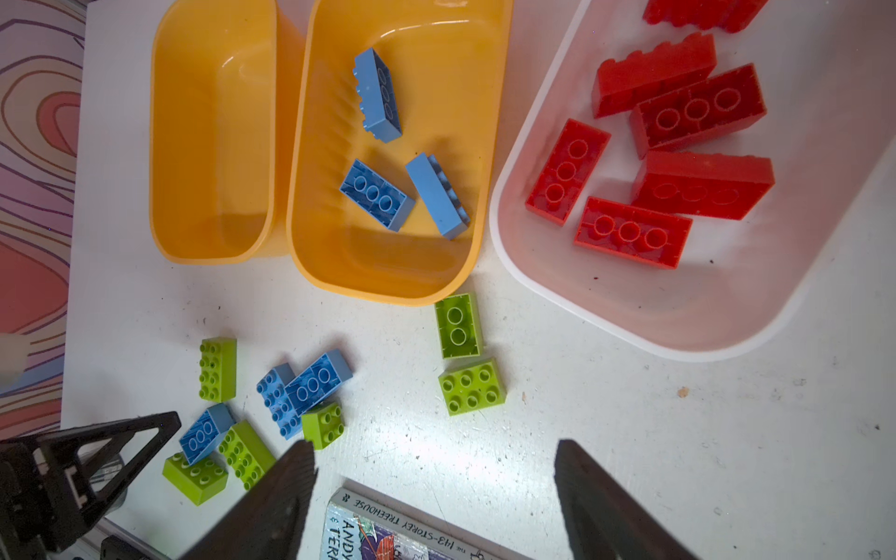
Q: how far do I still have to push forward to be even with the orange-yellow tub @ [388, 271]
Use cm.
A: about 20.7 centimetres
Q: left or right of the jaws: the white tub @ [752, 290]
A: right
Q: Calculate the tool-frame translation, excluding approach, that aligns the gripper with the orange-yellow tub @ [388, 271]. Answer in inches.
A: left by 1.5 inches and down by 1.6 inches
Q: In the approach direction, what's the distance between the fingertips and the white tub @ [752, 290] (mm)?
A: about 106 millimetres
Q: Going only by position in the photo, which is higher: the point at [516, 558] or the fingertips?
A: the fingertips
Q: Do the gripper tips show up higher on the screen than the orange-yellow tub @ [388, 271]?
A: no
